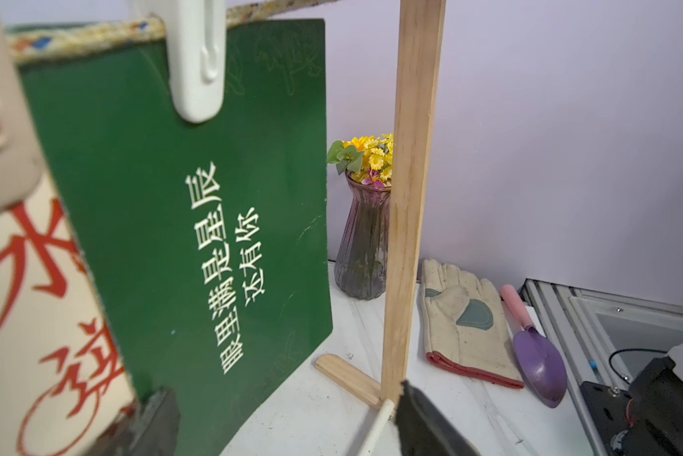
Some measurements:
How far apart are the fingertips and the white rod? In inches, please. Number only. 15.1
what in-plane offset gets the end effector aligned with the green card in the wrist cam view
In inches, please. left: 1.1 / up: 1.8
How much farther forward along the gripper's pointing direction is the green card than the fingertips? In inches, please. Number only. 1.1
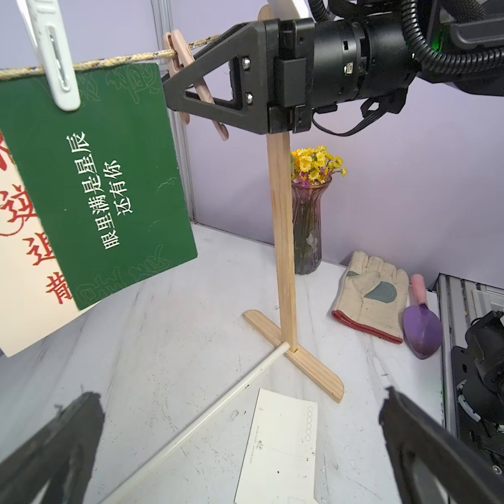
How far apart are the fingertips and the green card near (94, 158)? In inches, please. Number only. 7.3
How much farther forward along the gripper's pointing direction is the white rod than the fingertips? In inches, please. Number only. 8.7
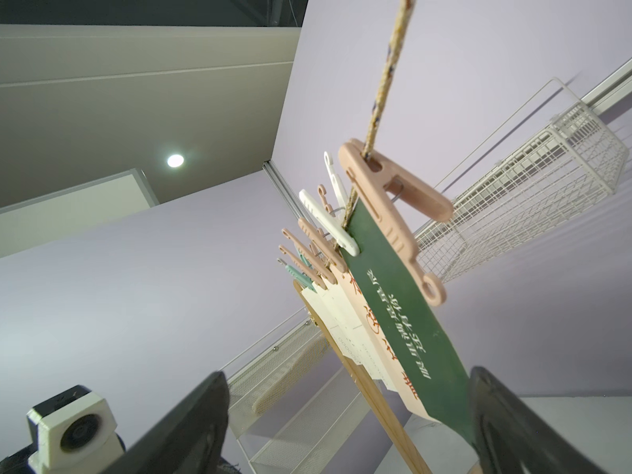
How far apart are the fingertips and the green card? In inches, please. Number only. 2.7
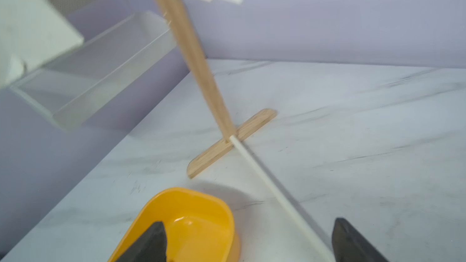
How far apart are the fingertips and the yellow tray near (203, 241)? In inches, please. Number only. 10.9
